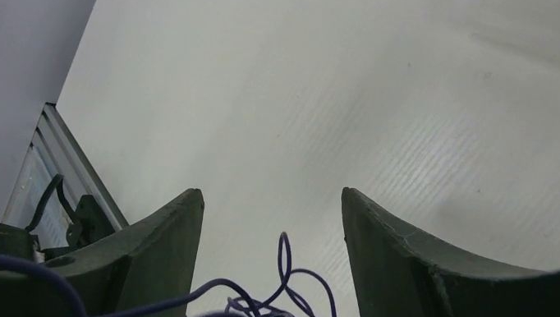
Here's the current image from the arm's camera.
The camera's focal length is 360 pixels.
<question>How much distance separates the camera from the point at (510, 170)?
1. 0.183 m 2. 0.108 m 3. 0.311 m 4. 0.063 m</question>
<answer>1</answer>
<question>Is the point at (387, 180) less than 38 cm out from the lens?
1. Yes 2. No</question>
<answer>1</answer>
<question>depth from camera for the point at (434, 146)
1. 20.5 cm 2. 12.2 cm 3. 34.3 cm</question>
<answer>1</answer>
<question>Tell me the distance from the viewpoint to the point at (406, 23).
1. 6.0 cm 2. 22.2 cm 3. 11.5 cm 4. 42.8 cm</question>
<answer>2</answer>
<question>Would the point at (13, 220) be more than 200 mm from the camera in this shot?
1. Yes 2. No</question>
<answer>1</answer>
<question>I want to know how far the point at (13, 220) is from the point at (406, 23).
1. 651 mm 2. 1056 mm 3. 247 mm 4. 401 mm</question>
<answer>1</answer>
